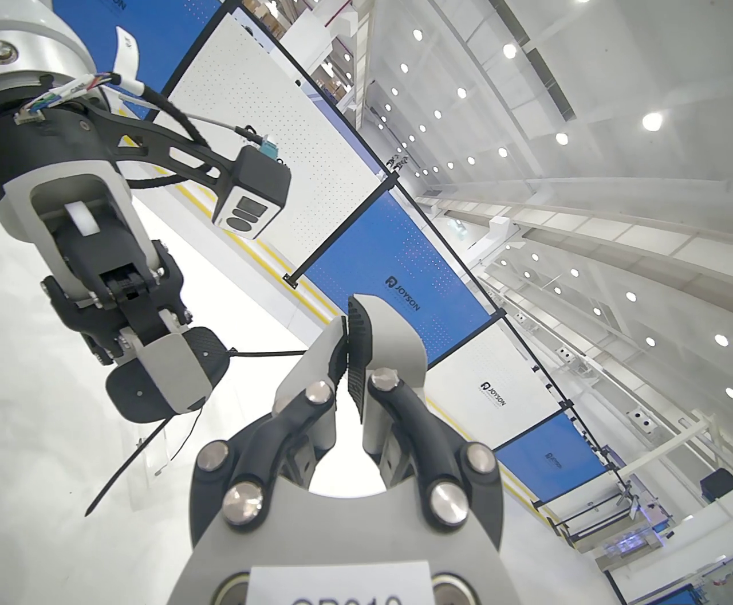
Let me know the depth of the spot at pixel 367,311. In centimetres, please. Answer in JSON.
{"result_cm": 10.3}
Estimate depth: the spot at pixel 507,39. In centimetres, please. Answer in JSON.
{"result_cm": 334.2}
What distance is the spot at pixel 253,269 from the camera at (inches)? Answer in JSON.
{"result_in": 68.5}
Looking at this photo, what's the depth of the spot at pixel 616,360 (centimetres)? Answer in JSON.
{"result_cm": 465.6}
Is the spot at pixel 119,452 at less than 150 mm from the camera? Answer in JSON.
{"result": false}
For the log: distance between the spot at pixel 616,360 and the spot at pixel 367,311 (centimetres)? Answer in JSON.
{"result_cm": 648.5}
